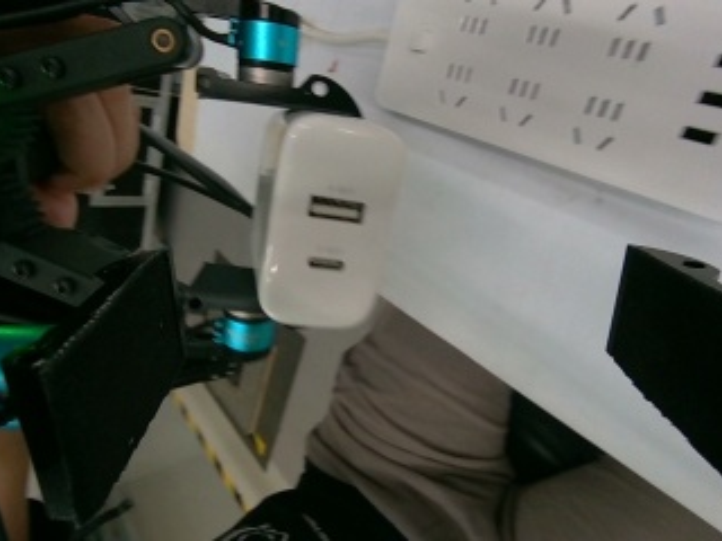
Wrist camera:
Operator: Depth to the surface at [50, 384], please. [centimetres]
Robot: 5.8 cm
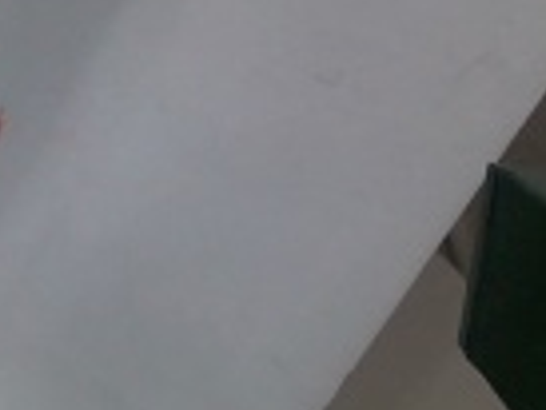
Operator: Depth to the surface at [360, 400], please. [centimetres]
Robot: 105.3 cm
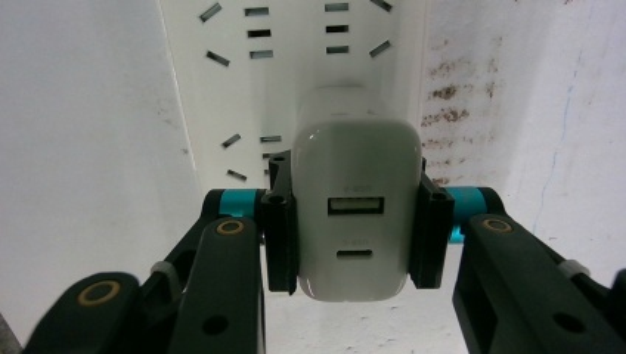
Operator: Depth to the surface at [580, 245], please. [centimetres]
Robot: 18.5 cm
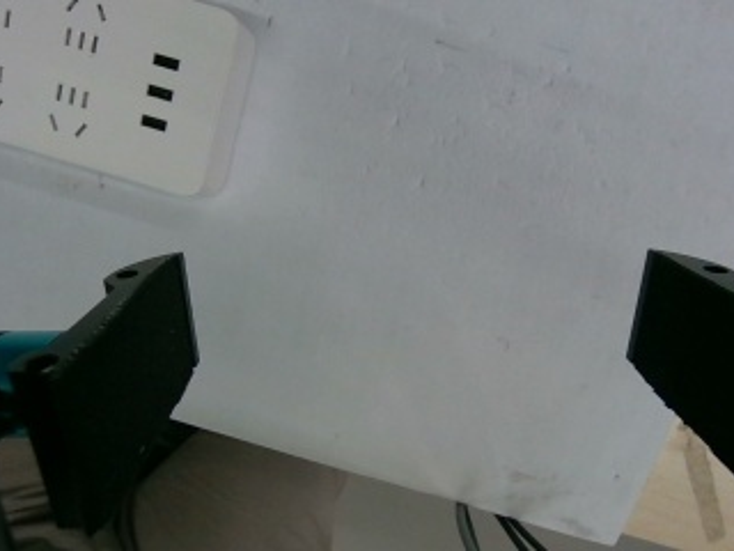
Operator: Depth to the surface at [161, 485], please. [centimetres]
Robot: 46.6 cm
